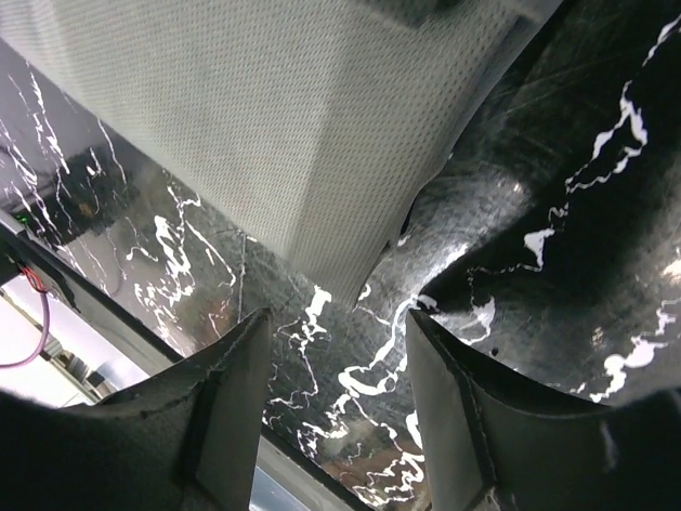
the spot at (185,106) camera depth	124 mm
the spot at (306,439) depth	327 mm
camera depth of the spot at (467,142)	101 mm
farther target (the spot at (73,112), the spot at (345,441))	The spot at (345,441)
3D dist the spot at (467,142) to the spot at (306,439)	288 mm
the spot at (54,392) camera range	2148 mm
